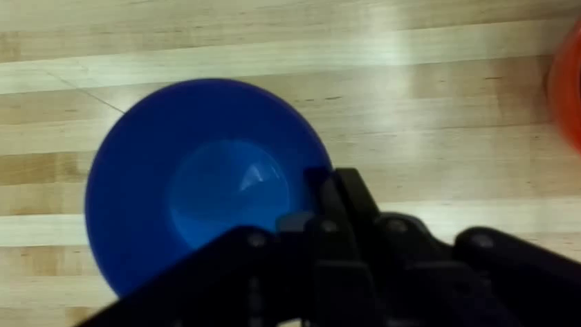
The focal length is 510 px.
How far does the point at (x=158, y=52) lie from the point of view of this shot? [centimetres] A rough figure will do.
41 centimetres
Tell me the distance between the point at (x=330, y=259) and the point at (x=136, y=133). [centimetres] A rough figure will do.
9 centimetres
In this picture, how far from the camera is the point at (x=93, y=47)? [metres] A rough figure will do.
0.42 metres
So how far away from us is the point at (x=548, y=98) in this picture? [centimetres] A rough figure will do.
40 centimetres
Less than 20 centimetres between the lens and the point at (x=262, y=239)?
yes
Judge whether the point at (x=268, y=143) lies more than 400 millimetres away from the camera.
no
